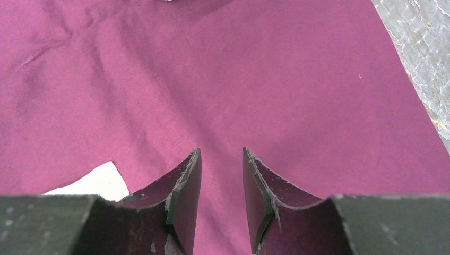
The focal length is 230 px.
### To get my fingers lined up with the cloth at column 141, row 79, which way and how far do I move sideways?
Estimate: 8.4 cm to the left.

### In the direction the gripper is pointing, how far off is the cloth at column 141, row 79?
The cloth at column 141, row 79 is 10.8 cm ahead.

